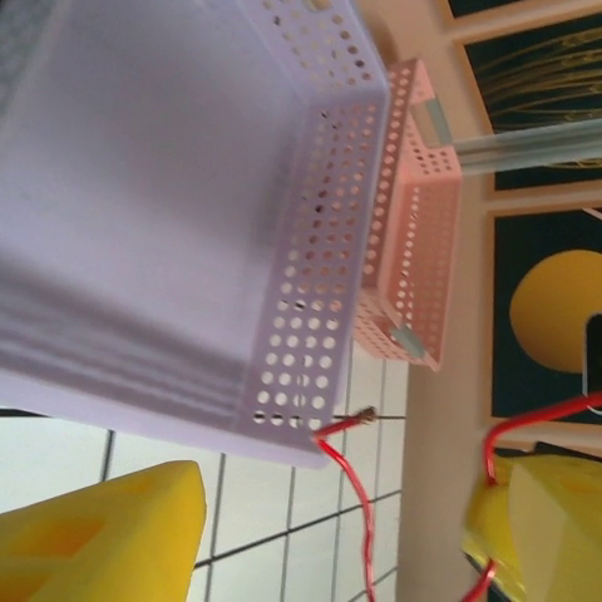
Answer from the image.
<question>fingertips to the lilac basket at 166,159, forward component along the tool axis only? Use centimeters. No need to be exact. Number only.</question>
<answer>25</answer>
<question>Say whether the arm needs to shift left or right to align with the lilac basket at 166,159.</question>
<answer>left</answer>
